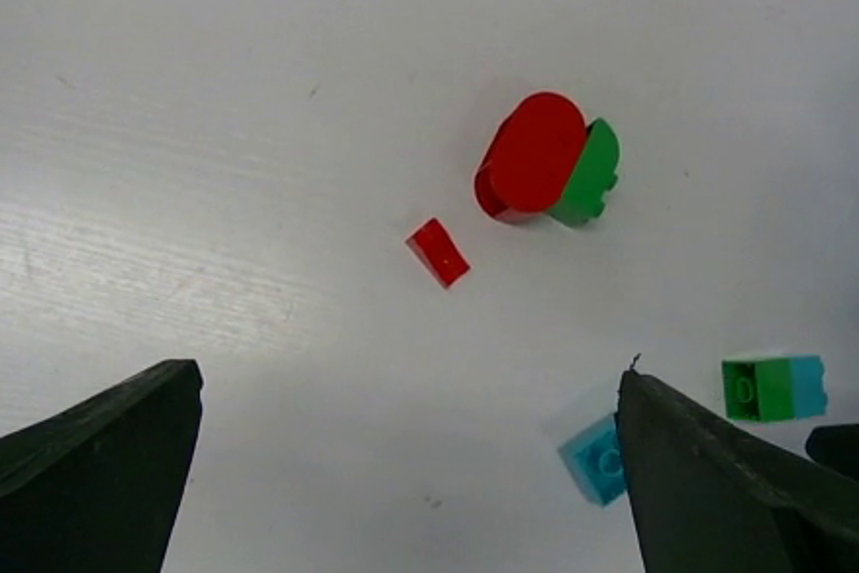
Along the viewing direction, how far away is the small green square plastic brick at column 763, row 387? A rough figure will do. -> 0.39 m.
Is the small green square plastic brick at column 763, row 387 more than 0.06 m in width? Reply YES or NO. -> NO.
